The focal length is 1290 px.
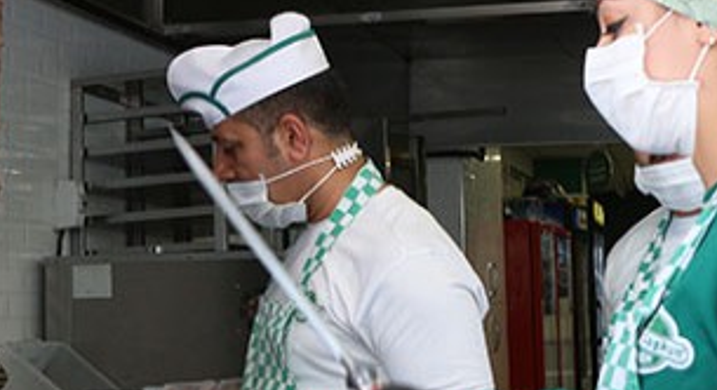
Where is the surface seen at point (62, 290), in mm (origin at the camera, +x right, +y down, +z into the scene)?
(-1014, 326, 4448)

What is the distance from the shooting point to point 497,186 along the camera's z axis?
29.9 feet

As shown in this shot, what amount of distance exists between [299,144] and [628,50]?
4.01ft

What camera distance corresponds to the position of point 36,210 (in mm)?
4469

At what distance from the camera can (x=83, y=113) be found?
15.3 feet

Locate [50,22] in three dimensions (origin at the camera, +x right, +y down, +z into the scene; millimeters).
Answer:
(-1077, -606, 4525)

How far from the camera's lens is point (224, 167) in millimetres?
2694

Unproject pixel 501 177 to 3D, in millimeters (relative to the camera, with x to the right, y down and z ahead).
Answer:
(1083, -133, 9675)

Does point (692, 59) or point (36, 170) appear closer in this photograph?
point (692, 59)

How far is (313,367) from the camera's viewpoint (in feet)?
7.48

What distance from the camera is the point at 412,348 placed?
2.16m

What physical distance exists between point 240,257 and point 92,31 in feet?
3.46

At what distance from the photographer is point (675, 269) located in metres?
1.38

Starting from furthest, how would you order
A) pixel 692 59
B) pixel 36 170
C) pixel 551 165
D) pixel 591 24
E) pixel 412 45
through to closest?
pixel 551 165 → pixel 412 45 → pixel 591 24 → pixel 36 170 → pixel 692 59

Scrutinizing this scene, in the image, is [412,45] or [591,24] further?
[412,45]

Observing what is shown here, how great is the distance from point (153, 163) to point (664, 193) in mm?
3085

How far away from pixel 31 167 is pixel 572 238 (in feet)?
33.4

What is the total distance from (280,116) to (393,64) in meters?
4.24

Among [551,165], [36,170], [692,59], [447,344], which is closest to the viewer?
[692,59]

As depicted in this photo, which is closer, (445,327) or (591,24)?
(445,327)

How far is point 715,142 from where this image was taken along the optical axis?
1419mm

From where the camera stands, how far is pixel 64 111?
4632 mm

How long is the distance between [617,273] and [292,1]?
1920 mm
